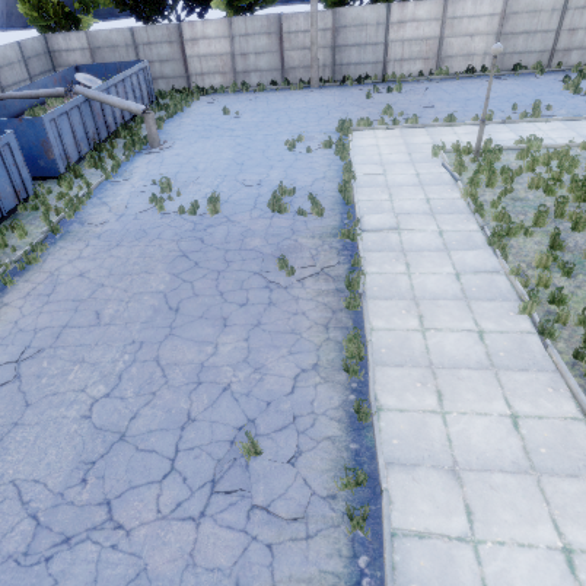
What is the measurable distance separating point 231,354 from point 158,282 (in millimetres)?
3295

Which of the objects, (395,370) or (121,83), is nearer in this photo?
(395,370)

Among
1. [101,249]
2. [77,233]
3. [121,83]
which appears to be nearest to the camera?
[101,249]

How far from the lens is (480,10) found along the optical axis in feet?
84.2

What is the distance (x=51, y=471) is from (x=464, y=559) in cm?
571

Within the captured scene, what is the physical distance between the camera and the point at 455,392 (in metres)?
7.80

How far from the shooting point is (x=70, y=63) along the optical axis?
27.9 meters

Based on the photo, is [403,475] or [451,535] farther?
[403,475]

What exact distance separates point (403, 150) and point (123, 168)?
10.6 meters

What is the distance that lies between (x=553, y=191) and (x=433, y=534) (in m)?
11.0

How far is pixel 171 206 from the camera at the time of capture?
14.2 metres

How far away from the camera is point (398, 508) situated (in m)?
6.10

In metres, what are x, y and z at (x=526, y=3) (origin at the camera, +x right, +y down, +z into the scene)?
(11.85, -14.82, 25.30)

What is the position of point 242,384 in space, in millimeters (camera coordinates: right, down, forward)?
(-899, 1589, 8045)

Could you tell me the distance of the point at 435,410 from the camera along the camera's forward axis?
7509 millimetres

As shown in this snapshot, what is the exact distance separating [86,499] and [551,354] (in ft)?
25.5

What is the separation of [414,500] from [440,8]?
88.7 feet

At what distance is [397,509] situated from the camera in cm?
608

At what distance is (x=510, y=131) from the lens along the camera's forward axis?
18516mm

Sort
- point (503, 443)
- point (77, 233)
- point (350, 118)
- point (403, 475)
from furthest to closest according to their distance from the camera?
1. point (350, 118)
2. point (77, 233)
3. point (503, 443)
4. point (403, 475)

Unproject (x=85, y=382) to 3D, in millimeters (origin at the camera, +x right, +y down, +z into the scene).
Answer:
(-3792, 1635, 8148)

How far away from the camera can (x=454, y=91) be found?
2430 cm

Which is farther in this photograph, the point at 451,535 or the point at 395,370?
the point at 395,370
